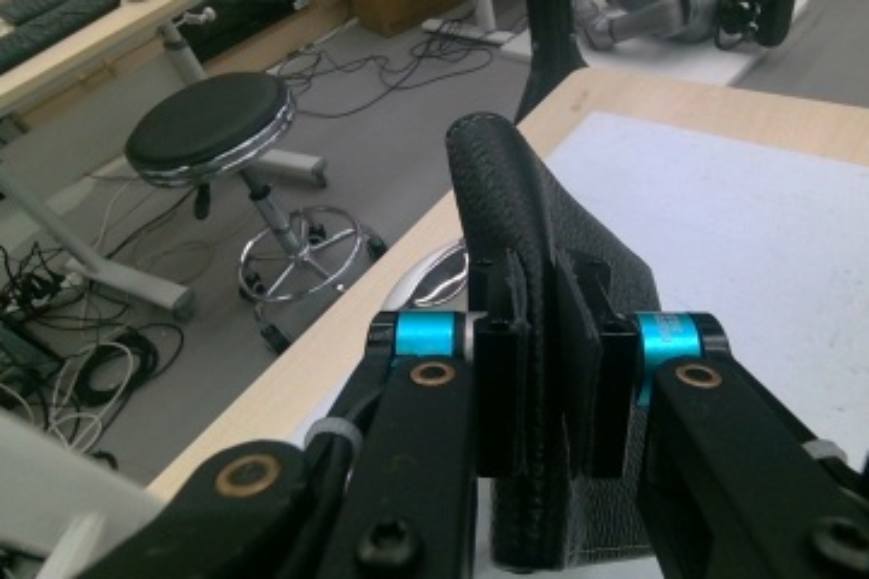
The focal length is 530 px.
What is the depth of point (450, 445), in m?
0.061
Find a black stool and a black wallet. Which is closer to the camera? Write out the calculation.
Black stool: at (216, 126), depth ~ 95.2 cm
Black wallet: at (568, 524), depth ~ 10.0 cm
Compare the depths: 10.0 < 95.2
Answer: black wallet
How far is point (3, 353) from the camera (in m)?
1.247
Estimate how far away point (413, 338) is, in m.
0.088
